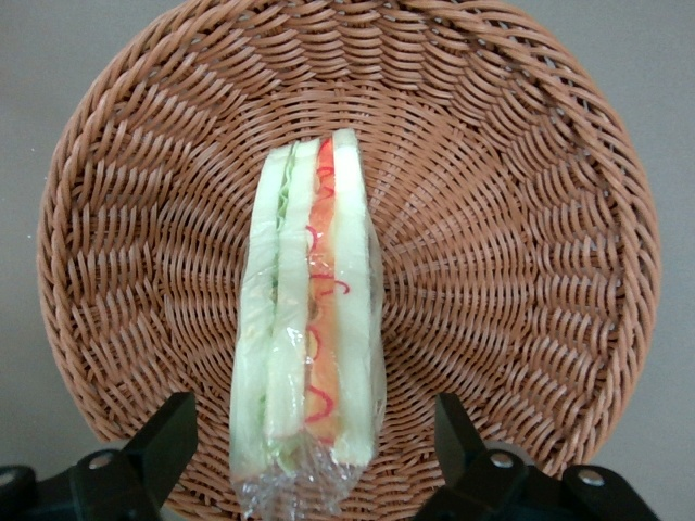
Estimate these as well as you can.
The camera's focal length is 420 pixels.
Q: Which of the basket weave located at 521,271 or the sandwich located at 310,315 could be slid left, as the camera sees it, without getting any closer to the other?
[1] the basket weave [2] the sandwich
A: 2
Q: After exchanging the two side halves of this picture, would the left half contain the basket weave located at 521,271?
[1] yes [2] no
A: 1
